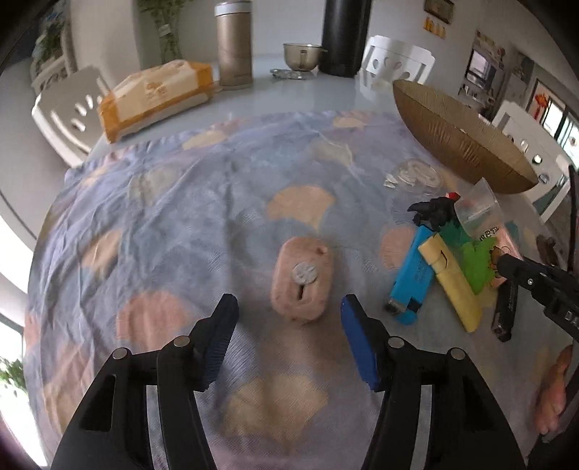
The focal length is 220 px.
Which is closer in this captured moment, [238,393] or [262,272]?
[238,393]

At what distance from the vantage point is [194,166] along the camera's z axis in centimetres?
19.4

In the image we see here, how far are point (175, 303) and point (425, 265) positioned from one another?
166 mm

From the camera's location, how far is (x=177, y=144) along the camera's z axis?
21.9cm

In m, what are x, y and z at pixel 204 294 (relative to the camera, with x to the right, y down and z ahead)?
(-0.050, 0.032, 0.126)

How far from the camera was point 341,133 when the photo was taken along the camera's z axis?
244mm

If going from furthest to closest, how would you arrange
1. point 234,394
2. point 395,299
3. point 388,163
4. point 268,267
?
1. point 388,163
2. point 268,267
3. point 395,299
4. point 234,394

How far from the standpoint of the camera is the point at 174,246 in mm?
143

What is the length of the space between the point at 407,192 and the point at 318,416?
0.654 feet

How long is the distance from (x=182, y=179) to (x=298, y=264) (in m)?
0.14

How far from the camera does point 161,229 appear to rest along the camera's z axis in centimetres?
15.1

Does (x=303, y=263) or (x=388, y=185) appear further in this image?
(x=388, y=185)

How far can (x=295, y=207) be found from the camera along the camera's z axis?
17.0cm

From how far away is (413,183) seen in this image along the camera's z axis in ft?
0.60

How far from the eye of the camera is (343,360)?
107 mm

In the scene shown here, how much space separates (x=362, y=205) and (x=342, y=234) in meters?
0.04

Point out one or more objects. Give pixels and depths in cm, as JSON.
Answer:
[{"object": "small pink oblong case", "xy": [302, 278], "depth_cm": 12.5}]

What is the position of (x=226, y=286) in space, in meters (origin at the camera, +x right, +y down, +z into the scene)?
(-0.037, 0.027, 0.129)
